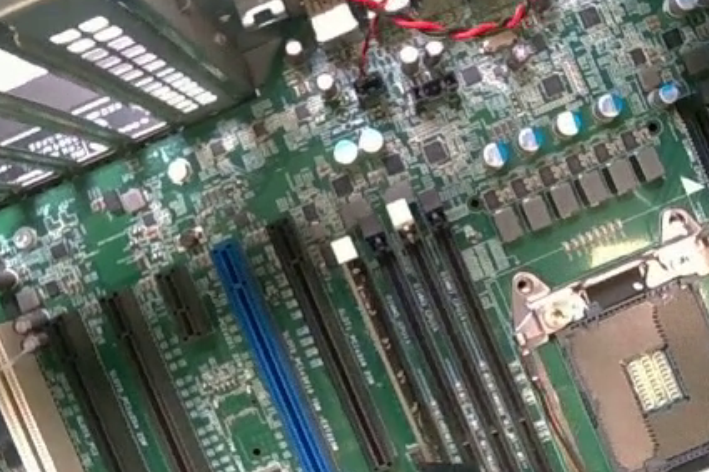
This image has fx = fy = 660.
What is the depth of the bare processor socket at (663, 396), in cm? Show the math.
Physical span ~ 5.7 cm
Opposite edges: (624, 307), (690, 458)
Apparent span = sqrt((690 - 624)**2 + (458 - 307)**2) = 165 px
Depth = focal length * physical span / apparent span = 660 * 5.7 / 165 = 22.8 cm
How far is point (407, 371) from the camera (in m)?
0.23
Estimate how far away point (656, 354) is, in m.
0.23
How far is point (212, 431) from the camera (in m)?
0.23
